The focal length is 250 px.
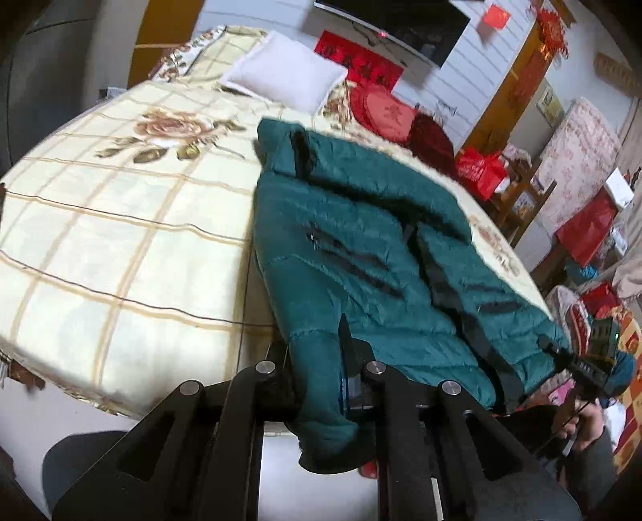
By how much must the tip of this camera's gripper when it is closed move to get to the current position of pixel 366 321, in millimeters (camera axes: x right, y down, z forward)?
(40, 13, 66)

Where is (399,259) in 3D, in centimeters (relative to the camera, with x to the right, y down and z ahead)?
(9.8, -0.4, 28.8)

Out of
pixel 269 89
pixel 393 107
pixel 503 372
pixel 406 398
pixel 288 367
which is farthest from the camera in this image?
pixel 393 107

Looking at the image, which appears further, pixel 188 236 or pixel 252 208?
pixel 252 208

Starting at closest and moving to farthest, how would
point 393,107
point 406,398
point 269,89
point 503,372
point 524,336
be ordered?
point 406,398 < point 503,372 < point 524,336 < point 269,89 < point 393,107

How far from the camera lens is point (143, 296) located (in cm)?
16.7

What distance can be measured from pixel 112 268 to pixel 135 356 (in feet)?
0.286

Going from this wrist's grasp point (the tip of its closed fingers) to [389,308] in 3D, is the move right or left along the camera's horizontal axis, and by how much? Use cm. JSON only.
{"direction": "right", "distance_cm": 6.5}

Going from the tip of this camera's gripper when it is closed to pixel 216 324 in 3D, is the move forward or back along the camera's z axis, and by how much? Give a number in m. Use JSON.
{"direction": "forward", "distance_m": 0.051}

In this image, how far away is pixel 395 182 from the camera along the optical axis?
0.337 meters

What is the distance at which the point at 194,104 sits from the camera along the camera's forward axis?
477mm

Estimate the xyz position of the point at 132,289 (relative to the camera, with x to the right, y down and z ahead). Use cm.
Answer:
(-15.6, 2.3, 16.5)

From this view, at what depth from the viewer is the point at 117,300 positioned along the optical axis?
15.2cm

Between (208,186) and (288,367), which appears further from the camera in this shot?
(208,186)

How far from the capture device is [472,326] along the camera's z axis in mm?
227

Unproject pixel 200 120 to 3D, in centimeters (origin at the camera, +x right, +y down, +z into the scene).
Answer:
(-25.2, -30.4, 42.3)

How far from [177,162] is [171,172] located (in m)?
0.028

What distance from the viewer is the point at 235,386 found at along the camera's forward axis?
0.068 metres

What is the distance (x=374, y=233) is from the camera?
30.3 cm

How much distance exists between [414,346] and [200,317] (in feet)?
0.585

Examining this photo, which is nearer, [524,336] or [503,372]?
[503,372]

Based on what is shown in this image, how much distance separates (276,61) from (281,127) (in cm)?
63.2

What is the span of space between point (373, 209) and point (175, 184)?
0.270m

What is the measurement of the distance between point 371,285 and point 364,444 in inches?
6.66

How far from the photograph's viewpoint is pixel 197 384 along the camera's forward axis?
6.8cm

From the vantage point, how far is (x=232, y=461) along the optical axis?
0.041 meters

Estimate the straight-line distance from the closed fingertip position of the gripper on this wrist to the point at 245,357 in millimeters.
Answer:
80
